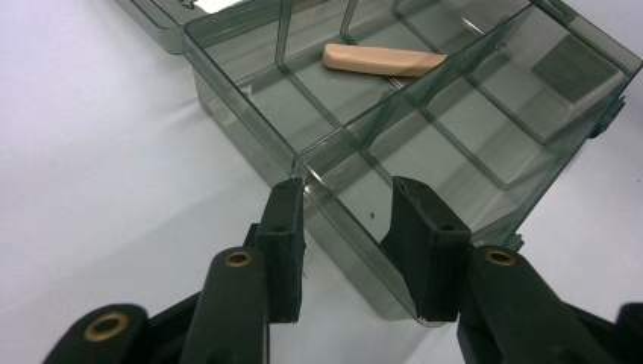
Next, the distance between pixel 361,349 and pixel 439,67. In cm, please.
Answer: I get 11.7 cm.
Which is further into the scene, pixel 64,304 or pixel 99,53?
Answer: Pixel 99,53, it's more distant.
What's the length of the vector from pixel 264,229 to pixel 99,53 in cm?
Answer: Straight line: 14.3 cm.
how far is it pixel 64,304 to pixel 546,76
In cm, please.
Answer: Just about 27.3 cm.
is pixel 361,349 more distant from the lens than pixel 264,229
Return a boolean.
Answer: True
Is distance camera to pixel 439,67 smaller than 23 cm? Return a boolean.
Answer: True
